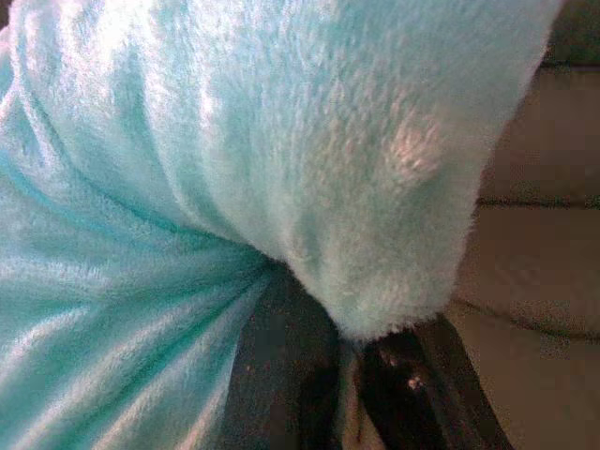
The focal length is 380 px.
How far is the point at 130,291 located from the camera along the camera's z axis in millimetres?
87

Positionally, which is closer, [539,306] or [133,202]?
[133,202]

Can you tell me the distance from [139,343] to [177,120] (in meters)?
0.052

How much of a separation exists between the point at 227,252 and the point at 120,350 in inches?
1.28

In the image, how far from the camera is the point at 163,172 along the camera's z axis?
74 millimetres

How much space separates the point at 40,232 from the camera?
3.60 inches

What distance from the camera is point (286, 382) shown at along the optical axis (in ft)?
0.195

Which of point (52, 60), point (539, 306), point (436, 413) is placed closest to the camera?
point (436, 413)

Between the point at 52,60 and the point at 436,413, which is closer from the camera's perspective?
the point at 436,413

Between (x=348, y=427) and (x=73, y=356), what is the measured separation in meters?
0.065

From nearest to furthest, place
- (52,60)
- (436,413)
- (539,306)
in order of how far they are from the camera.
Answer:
1. (436,413)
2. (52,60)
3. (539,306)

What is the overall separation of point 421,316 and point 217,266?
0.156ft

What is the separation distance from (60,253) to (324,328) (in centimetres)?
6.8

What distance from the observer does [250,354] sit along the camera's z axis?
6.4 cm

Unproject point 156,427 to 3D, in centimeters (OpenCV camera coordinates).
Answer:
(-2.9, 4.2, 7.7)

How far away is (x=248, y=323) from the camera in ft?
0.229

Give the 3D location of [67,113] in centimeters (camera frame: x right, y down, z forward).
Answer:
(-5.0, -2.3, 8.0)

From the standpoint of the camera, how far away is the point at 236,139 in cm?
6.0

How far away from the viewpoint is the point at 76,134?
0.081m

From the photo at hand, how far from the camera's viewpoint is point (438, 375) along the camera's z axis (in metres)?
0.061

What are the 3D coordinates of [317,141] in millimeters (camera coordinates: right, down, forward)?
(2, -11, 54)

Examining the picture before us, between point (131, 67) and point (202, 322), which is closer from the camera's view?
point (131, 67)

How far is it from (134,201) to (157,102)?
27mm
